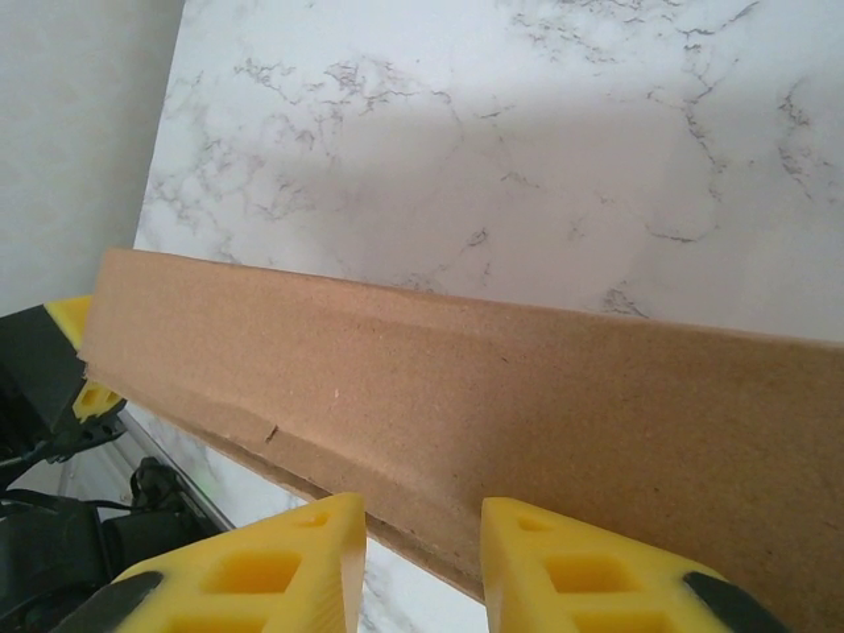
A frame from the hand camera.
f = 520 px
- Report the cardboard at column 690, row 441's offset above or below the gripper's aim line in the gripper frame. (Unit: centimeters)
- 2.3 cm up
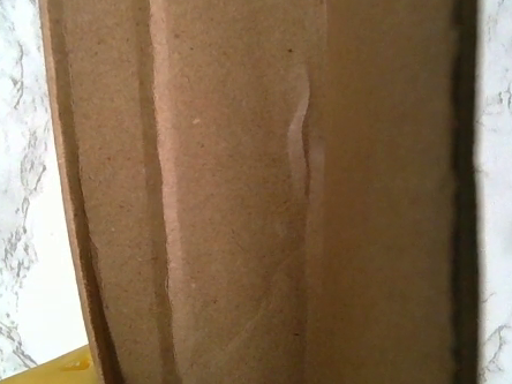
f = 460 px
- Report the plain brown cardboard box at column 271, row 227's offset above or below the gripper's aim line in the gripper frame. (Unit: centimeters)
- 4.1 cm up
